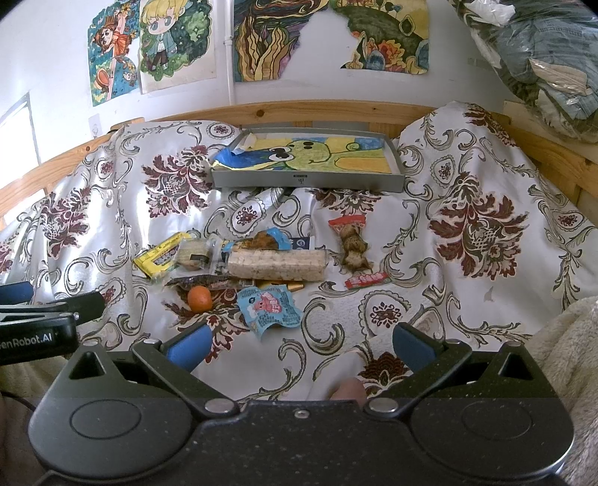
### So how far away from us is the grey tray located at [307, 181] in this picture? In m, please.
approximately 0.481 metres

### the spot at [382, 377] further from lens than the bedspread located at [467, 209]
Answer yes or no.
no

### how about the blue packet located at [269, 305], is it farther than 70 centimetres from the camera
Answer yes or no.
no

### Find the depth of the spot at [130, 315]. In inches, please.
approximately 12.5 inches

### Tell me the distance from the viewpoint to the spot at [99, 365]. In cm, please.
approximately 6.2 centimetres

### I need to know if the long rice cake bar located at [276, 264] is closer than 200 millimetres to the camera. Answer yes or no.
no

